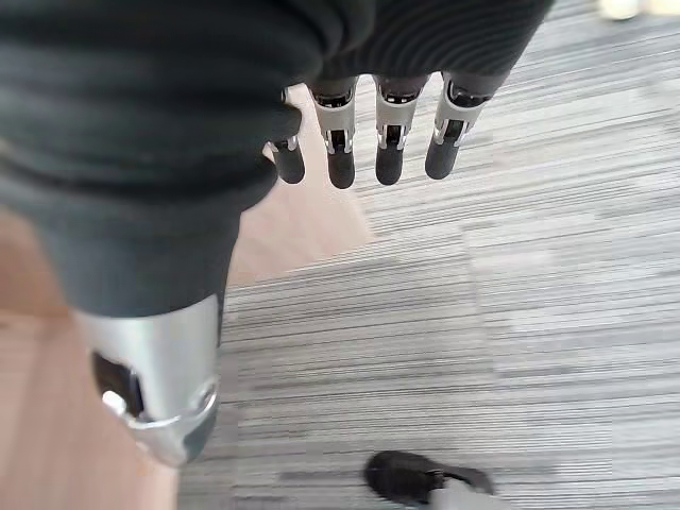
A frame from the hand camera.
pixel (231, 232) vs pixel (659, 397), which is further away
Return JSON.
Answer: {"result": "pixel (659, 397)"}
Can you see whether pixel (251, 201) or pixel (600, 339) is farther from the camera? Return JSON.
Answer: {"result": "pixel (600, 339)"}
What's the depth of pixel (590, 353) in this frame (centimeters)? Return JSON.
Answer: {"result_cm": 48.8}
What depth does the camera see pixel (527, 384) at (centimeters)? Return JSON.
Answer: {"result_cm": 49.2}
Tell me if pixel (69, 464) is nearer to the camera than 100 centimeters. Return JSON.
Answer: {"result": true}
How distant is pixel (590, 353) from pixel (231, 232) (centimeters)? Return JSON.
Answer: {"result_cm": 60.0}
